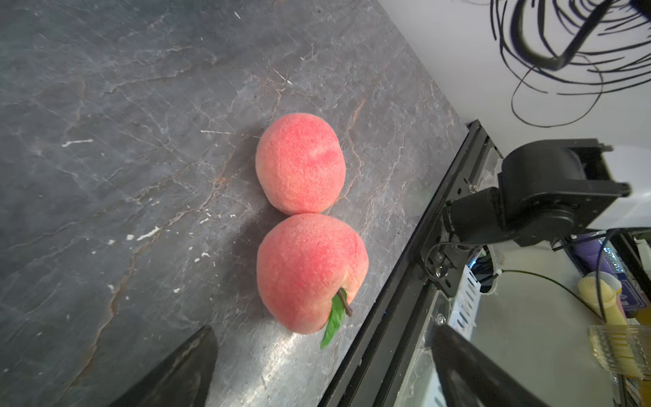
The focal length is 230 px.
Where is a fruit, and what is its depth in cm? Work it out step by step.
Position in the image: (299, 156)
Edges: (258, 178), (341, 150)
Apparent size = sqrt((341 - 258)^2 + (178 - 150)^2) = 88 px
Actual size: about 6.8 cm
Depth = focal length * actual size / apparent size = 230 * 6.8 / 88 = 17.8 cm
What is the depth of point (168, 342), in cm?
14.7
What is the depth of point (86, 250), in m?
0.14
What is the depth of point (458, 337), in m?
0.08
